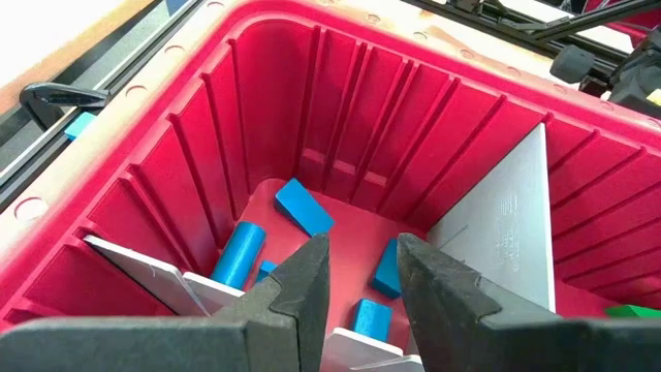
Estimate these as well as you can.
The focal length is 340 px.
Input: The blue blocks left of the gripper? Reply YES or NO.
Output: YES.
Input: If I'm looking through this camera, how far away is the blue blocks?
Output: Approximately 35.1 cm.
